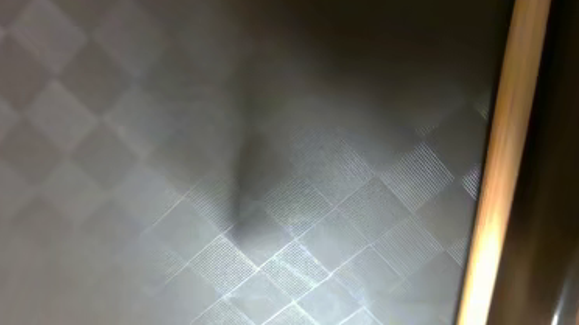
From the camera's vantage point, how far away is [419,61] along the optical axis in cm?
10.5

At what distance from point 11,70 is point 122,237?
45 millimetres

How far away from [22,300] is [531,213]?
0.133 meters

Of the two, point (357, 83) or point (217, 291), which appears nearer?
point (357, 83)

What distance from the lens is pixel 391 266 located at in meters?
0.121

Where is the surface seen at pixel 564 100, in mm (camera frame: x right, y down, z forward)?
(59, -13, 104)

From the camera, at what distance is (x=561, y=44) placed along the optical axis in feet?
0.329

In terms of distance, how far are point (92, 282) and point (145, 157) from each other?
3.9 centimetres

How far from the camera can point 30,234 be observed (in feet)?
0.433

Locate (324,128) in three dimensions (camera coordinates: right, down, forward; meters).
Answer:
(0.008, -0.007, 0.113)

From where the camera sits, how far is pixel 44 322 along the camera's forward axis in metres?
0.140

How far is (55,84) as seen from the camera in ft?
0.389

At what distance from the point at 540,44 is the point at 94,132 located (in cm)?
9.9

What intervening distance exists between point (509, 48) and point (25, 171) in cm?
11.4

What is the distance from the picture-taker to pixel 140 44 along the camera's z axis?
11.3cm

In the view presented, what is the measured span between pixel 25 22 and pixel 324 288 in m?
0.090

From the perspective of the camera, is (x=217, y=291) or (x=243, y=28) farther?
(x=217, y=291)

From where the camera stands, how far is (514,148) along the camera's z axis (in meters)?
0.107

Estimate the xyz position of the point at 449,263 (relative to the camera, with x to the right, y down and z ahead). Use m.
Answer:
(0.039, 0.025, 0.118)

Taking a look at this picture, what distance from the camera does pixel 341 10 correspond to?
0.344 feet
